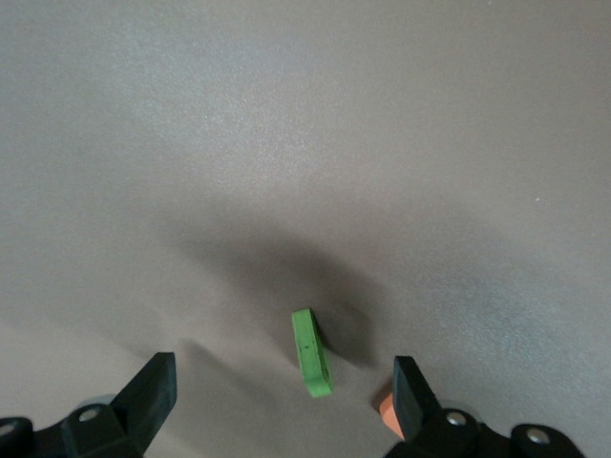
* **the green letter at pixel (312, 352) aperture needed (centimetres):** 1
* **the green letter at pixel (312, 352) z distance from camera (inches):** 6
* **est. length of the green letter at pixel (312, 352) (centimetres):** 4
